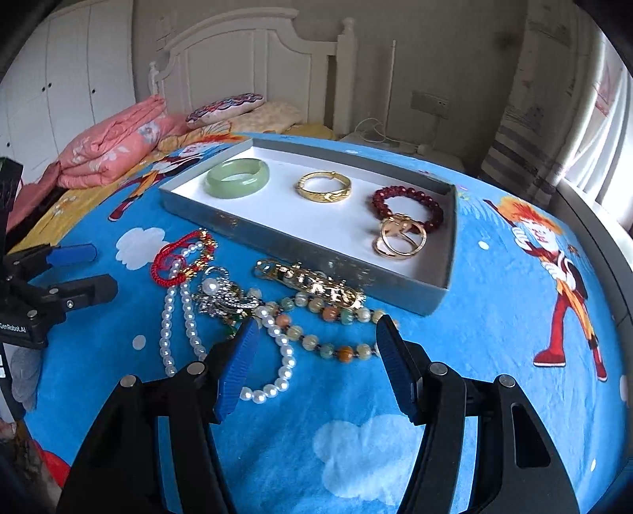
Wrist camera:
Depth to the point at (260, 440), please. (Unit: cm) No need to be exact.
Roughly 10 cm.
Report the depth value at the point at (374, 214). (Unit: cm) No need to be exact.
The point at (374, 214) sits about 24 cm away.
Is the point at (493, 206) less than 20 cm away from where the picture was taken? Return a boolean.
False
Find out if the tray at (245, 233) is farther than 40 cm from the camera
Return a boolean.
False
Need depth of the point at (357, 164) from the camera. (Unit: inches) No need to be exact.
That's 11 in.
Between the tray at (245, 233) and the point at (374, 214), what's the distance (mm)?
Best guess: 127 mm.
